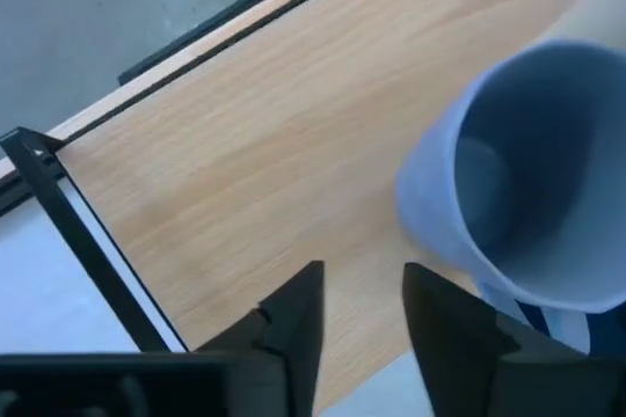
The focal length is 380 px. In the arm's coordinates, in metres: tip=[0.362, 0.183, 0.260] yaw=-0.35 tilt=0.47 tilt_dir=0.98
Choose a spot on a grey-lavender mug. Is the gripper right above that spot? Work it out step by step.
Grey-lavender mug: at (548, 185)
Going straight down, the gripper lands at: (328, 267)
Offset right in the image ≈ 0.093 m
Offset up in the image ≈ 0.038 m
Image right, in the arm's axes = (cos(yaw), sin(yaw)) = (cos(-0.35), sin(-0.35)) = (0.939, -0.343)
Image up, in the arm's axes = (-sin(yaw), cos(yaw)) = (0.343, 0.939)
Move = offset right * image right + offset up * image up = 0.093 * (0.939, -0.343) + 0.038 * (0.343, 0.939) = (0.100, 0.004) m
Goal = tip + move = (0.362, 0.183) + (0.100, 0.004) = (0.462, 0.187) m
Length of the move = sqrt(0.100^2 + 0.004^2) = 0.100 m
Lined up (within 0.02 m)? 0.100 >= 0.02, so no
